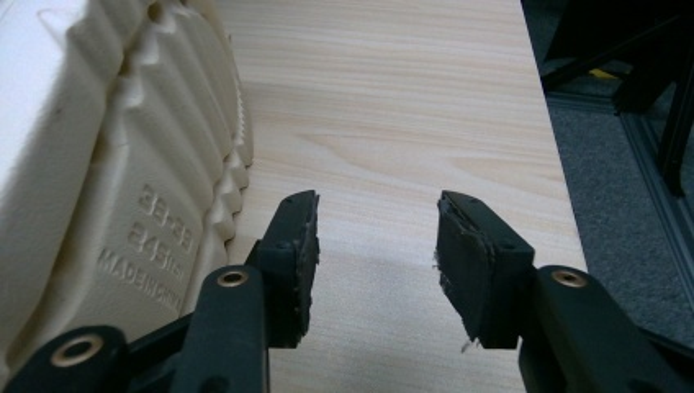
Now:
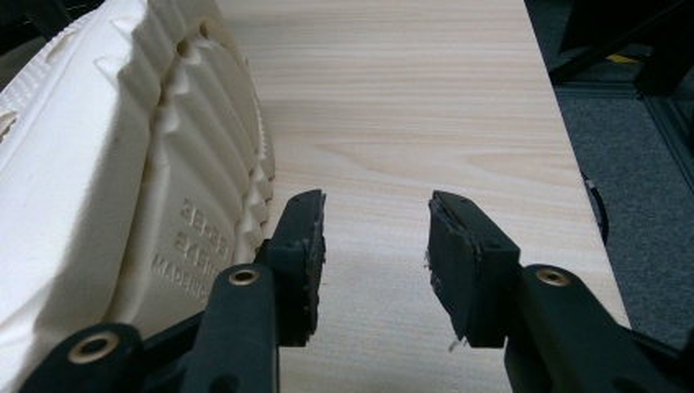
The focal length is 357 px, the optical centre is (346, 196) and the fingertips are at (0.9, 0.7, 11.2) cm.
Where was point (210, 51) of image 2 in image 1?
[187, 20]
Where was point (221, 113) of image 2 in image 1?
[196, 91]
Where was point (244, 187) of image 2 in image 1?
[217, 174]
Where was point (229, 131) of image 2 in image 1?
[204, 112]
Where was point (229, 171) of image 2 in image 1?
[201, 155]
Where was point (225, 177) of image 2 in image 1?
[195, 162]
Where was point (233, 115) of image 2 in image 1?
[209, 94]
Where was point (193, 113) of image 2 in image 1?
[162, 88]
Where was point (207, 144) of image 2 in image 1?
[176, 124]
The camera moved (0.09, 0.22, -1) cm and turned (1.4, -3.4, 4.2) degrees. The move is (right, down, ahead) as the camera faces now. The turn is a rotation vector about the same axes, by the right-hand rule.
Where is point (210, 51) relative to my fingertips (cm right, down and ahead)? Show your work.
In image 1: (187, 20)
Lens distortion: small
With the camera's turn undone = (187, 20) rotated by (-1.4, 3.4, -4.2) degrees = (202, 46)
Disparity in x = 202 - 210 = -8 px, too small to triangulate
Estimated depth ≈ 13.8 cm
Right of the camera = (x - centre x) * depth / focal length = (210 - 346) * 13.8 / 357 = -5.3 cm
Down from the camera = (y - centre y) * depth / focal length = (51 - 196) * 13.8 / 357 = -5.6 cm
From the fingertips = (right, down, depth) - fingertips = (-5.3, -5.6, 13.8) - (0.9, 0.7, 11.2) = (-6.2, -6.3, 2.6) cm
Between the fingers? no
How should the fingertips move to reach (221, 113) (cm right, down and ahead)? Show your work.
In image 1: (196, 91)
Lens distortion: small
With the camera's turn undone = (196, 91) rotated by (-1.4, 3.4, -4.2) degrees = (215, 113)
Disparity in x = 215 - 221 = -6 px, too small to triangulate
Estimated depth ≈ 14.1 cm
Right of the camera = (x - centre x) * depth / focal length = (221 - 346) * 14.1 / 357 = -4.9 cm
Down from the camera = (y - centre y) * depth / focal length = (113 - 196) * 14.1 / 357 = -3.3 cm
From the fingertips = (right, down, depth) - fingertips = (-4.9, -3.3, 14.1) - (0.9, 0.7, 11.2) = (-5.8, -4.0, 2.9) cm
Between the fingers? no
